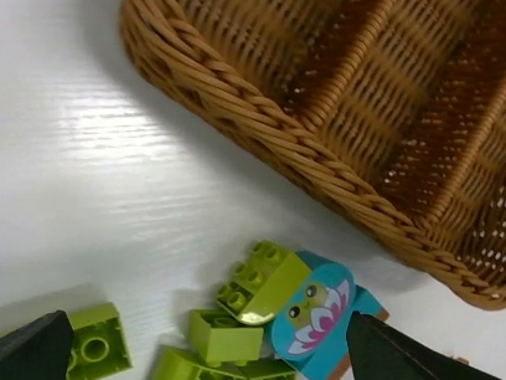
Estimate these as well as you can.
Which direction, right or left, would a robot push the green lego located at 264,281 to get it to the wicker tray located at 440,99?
right
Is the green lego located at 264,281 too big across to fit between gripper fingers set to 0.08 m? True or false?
false
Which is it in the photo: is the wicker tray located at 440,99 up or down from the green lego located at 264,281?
up
